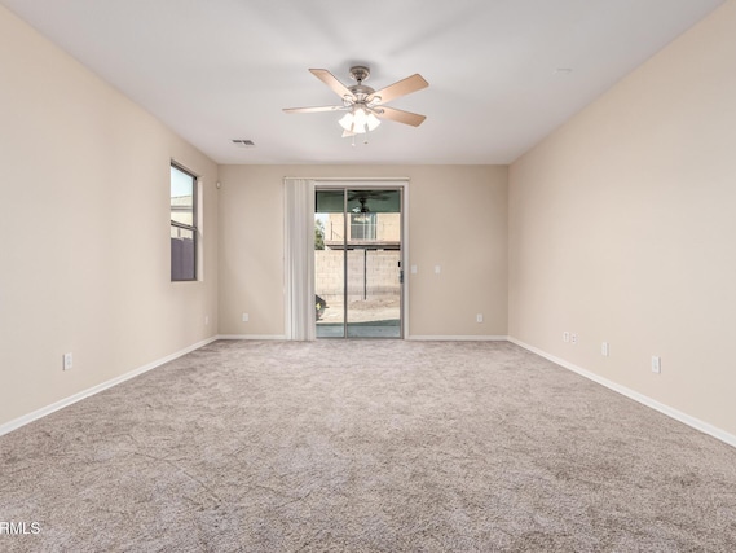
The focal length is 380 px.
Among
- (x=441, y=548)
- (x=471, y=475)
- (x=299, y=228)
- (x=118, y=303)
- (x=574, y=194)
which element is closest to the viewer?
(x=441, y=548)

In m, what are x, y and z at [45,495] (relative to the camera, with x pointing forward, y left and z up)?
(1.61, 1.39, -0.95)

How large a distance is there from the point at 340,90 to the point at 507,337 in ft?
14.3

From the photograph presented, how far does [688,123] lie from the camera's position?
2564 mm

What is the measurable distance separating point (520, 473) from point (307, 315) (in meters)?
4.17

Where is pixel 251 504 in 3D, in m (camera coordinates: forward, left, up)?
(1.56, 0.49, -0.95)

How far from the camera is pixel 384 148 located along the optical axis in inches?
195

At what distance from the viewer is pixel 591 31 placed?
2.56 meters

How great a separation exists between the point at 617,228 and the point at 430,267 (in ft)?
9.01

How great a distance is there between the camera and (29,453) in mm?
2000

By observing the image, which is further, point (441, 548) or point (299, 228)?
point (299, 228)

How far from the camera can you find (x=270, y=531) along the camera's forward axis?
1.40 metres

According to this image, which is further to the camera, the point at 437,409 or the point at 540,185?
the point at 540,185

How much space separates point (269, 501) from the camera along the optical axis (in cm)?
158

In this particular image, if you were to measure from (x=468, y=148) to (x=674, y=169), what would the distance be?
8.60ft

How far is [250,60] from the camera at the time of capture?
289 centimetres

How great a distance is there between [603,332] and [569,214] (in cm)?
132

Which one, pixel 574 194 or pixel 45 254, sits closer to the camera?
pixel 45 254

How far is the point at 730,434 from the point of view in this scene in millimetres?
2247

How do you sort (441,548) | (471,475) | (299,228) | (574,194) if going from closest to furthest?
(441,548) → (471,475) → (574,194) → (299,228)

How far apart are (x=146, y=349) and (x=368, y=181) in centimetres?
367

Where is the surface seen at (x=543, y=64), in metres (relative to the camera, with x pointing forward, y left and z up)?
(2.97, -1.37, 1.66)

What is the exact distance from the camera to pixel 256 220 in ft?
18.7
